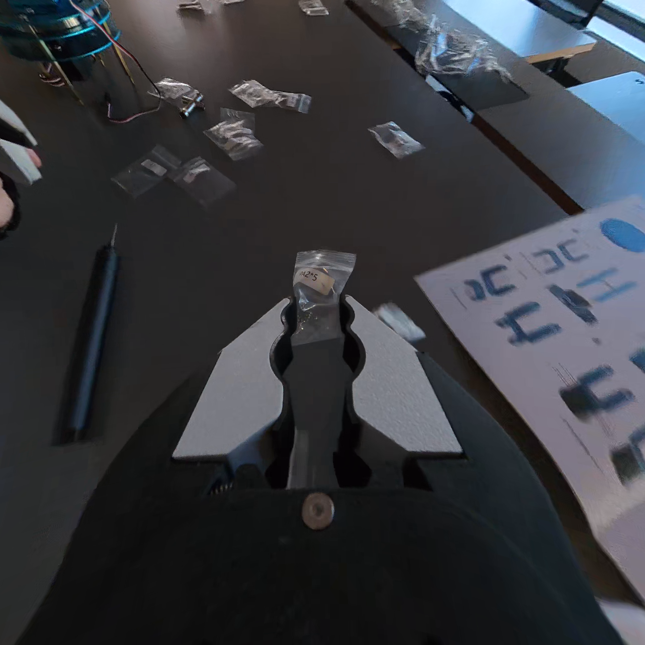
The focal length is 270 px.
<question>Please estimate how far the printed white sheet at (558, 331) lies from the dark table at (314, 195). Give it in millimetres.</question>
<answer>250</answer>
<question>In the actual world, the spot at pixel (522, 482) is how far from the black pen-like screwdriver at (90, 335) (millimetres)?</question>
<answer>253</answer>
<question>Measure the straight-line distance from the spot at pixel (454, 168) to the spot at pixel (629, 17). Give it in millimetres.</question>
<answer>3713</answer>
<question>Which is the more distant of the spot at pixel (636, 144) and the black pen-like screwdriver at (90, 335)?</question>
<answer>spot at pixel (636, 144)</answer>
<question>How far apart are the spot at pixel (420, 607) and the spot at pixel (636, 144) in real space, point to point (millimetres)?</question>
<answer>542</answer>
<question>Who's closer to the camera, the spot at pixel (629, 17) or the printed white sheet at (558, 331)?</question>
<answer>printed white sheet at (558, 331)</answer>
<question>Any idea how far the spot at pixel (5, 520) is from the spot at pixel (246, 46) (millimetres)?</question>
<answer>593</answer>
